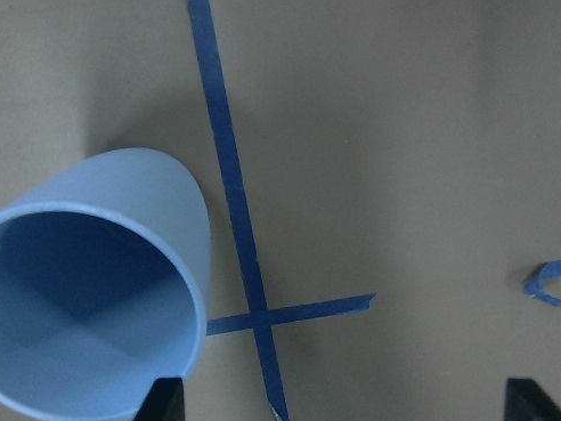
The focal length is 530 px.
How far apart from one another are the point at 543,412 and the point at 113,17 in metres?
0.21

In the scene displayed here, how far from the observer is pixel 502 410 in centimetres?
31.8

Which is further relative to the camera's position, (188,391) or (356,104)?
(188,391)

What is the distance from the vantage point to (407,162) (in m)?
0.25

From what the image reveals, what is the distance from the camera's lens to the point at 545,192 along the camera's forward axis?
26.3cm

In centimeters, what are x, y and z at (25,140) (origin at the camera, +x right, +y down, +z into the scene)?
(-11.5, -3.2, 24.3)

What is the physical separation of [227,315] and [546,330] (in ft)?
0.59

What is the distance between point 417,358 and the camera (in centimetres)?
30.0

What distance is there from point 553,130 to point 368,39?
103 mm

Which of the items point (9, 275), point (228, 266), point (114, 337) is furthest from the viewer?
point (228, 266)

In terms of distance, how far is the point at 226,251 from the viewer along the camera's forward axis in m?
0.27

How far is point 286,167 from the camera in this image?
0.830ft

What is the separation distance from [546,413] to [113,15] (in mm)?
212

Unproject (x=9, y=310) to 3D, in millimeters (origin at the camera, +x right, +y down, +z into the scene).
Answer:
(-96, 36, 192)

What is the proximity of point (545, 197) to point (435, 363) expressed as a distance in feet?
0.37

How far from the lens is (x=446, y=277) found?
28.0 cm

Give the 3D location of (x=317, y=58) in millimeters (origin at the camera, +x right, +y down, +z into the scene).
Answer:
(17, -68, 234)

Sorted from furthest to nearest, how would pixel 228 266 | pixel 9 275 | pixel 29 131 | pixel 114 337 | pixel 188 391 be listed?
pixel 188 391 > pixel 228 266 > pixel 29 131 > pixel 114 337 > pixel 9 275

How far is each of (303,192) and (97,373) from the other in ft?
0.40

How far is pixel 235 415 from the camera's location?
1.016 feet

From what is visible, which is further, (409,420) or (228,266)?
(409,420)

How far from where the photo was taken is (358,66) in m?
0.24

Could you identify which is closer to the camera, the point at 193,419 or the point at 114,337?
the point at 114,337
